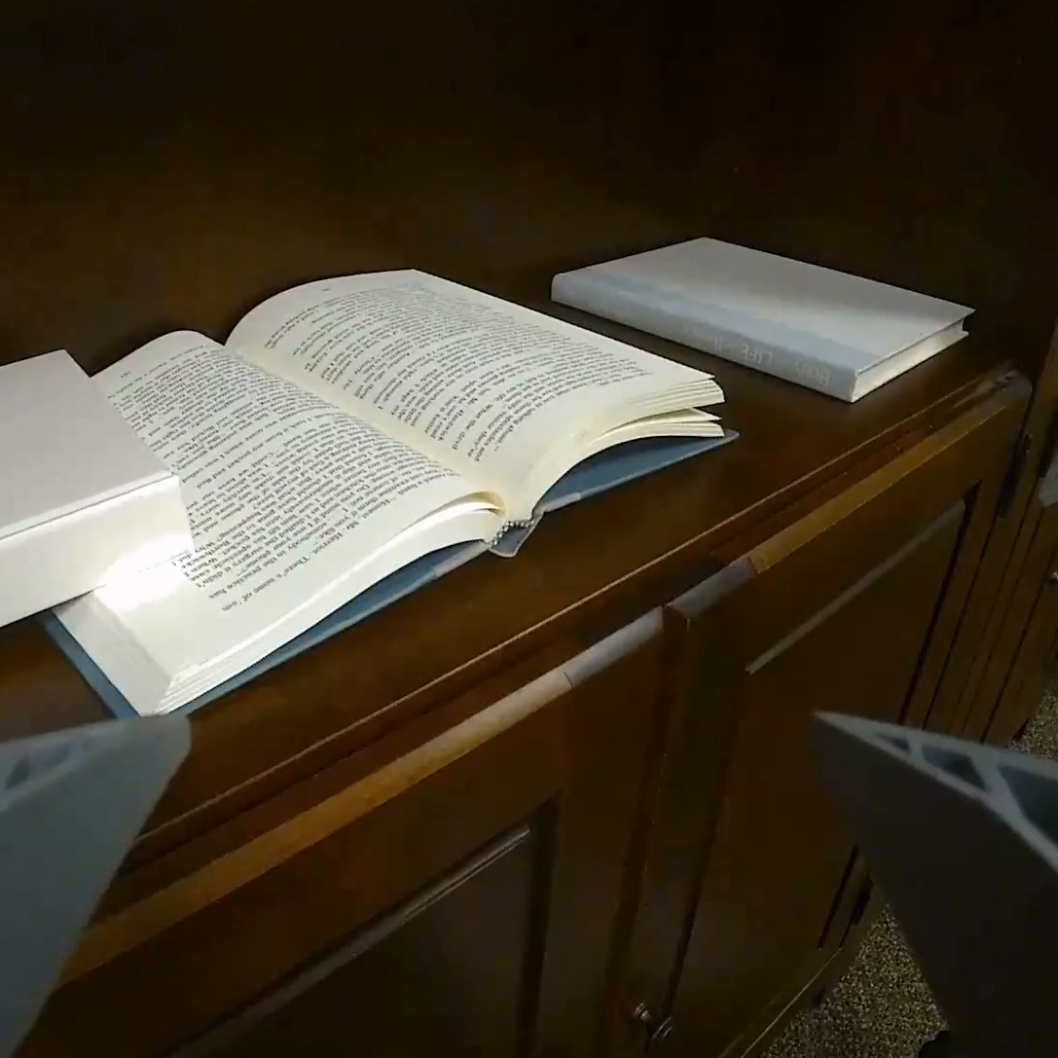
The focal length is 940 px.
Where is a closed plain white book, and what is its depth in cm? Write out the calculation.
Position in the image: (762, 310)
Endpoints: (589, 265), (926, 359)
Span in pixels = √((926 − 589)² + (359 − 265)²) = 350 px
Real span ≈ 24.9 cm
Distance = focal length × real span / span in pixels = 940 × 24.9 / 350 = 66.9 cm
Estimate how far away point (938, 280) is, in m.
0.681
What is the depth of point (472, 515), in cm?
37.2
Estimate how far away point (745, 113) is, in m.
0.780
